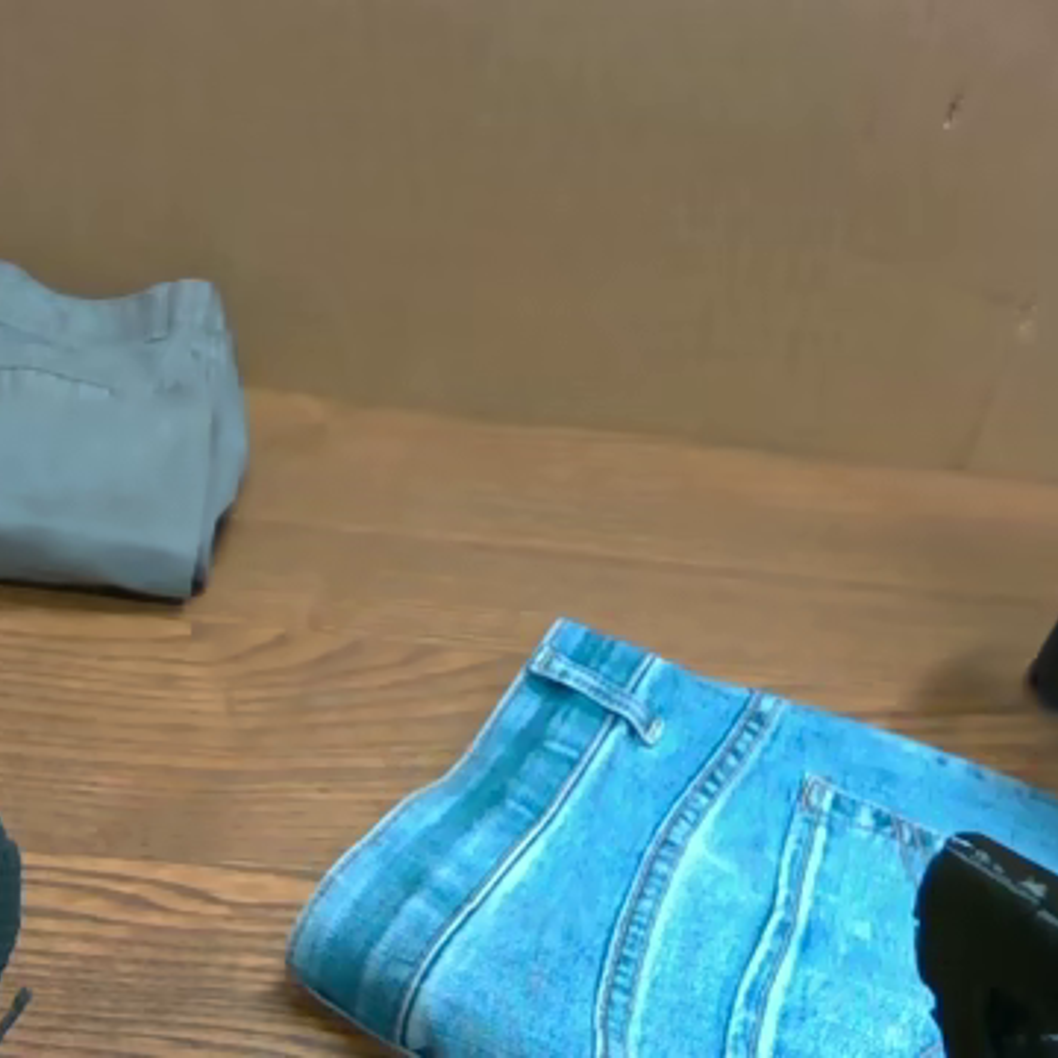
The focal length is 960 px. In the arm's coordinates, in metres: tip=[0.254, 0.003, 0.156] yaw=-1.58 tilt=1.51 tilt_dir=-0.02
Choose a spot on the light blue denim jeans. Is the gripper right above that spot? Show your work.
Light blue denim jeans: pixel (633, 894)
Spot straight below the gripper: below the image
Error right in the image ~ 0.067 m
Error up in the image ~ 0.120 m
Image right, in the arm's axes = (cos(yaw), sin(yaw)) = (cos(-1.58), sin(-1.58)) = (-0.009, -1.000)
Image up, in the arm's axes = (-sin(yaw), cos(yaw)) = (1.000, -0.009)
Move = error right * image right + error up * image up = 0.067 * (-0.009, -1.000) + 0.120 * (1.000, -0.009) = (0.119, -0.068) m
Target = tip + move = (0.254, 0.003) + (0.119, -0.068) = (0.373, -0.065) m
Length of the move = sqrt(0.119**2 + (-0.068)**2) = 0.137 m
Lined up (within 0.02 m)? 0.137 >= 0.02, so no
